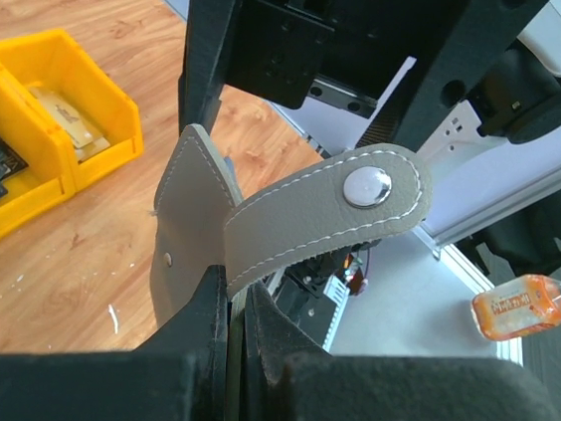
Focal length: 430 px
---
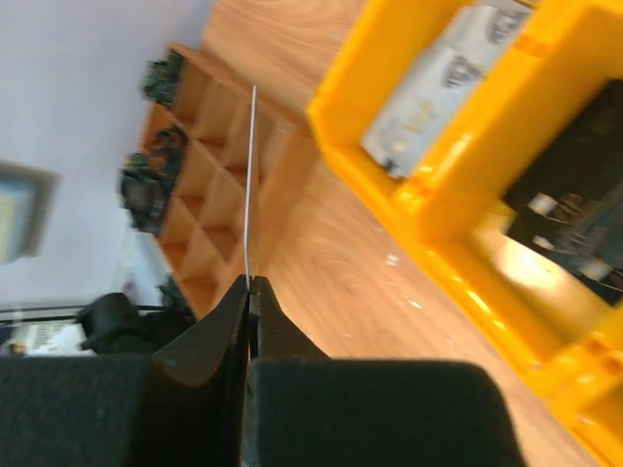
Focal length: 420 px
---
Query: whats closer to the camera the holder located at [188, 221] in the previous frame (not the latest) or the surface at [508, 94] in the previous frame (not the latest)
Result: the holder located at [188, 221] in the previous frame (not the latest)
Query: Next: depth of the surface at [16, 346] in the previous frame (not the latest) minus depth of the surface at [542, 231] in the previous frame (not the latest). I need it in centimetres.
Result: approximately -206.4 cm
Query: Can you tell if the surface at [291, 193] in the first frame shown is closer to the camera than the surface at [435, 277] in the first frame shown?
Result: yes
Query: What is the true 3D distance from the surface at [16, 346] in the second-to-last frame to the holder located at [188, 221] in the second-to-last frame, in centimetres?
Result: approximately 35.4 cm
